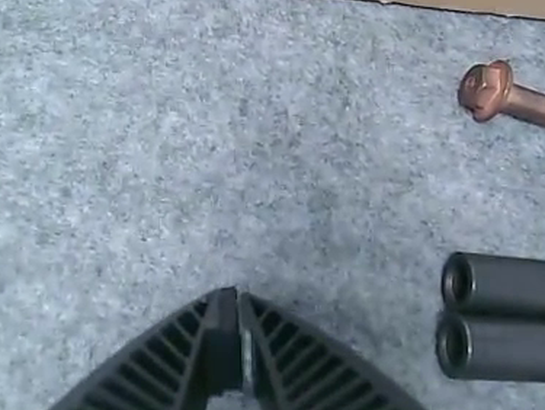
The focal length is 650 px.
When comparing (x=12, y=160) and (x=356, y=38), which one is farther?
(x=356, y=38)

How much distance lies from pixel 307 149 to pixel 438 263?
53 mm

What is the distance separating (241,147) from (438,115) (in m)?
0.07

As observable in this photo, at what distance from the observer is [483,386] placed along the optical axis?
0.612ft

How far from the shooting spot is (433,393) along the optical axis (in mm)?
182

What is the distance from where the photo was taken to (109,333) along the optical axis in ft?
0.55

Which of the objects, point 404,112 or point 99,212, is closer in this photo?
point 99,212

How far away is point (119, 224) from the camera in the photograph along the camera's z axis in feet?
0.58

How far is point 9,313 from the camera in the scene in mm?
162

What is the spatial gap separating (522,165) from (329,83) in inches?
2.82

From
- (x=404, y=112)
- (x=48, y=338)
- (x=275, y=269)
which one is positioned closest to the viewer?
(x=48, y=338)

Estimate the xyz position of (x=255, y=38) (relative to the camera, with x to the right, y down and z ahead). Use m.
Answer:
(-0.006, -0.055, 0.216)

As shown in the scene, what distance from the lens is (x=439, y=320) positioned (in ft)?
0.63

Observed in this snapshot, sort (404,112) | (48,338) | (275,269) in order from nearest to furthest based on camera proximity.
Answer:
(48,338)
(275,269)
(404,112)

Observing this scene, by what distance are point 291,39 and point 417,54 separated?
0.05 m

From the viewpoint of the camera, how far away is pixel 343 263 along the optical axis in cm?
19.1

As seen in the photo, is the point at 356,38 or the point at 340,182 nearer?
the point at 340,182

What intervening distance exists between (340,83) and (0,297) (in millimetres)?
122

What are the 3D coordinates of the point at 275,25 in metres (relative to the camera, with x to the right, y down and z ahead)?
(0.001, -0.060, 0.220)

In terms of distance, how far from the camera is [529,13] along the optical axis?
24.9 cm

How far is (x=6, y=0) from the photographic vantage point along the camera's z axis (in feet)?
0.65

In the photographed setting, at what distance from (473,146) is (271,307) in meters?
0.13

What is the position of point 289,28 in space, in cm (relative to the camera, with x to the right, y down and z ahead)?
(0.6, -6.0, 22.1)
